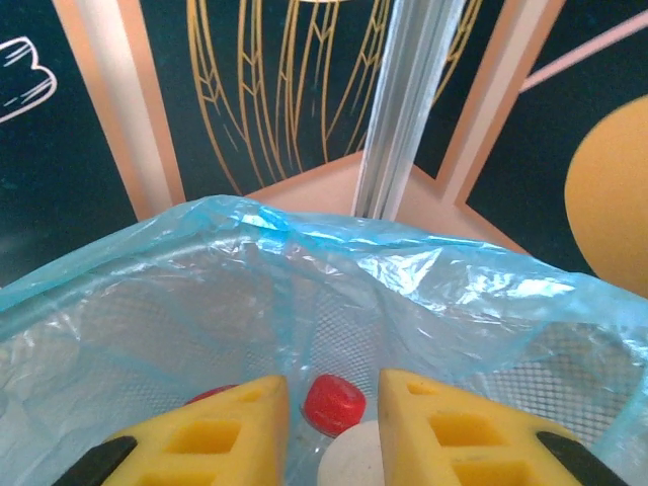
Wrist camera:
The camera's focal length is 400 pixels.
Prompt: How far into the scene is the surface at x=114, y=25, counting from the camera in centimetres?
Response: 22.7 centimetres.

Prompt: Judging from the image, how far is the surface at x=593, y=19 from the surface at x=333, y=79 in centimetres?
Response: 19.5 centimetres.

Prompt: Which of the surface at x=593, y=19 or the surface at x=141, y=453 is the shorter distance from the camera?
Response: The surface at x=141, y=453.

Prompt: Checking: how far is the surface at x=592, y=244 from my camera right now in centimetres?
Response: 33.0 centimetres.

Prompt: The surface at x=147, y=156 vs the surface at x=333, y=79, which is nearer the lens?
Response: The surface at x=147, y=156.

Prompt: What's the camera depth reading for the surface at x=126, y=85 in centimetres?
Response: 25.2 centimetres.

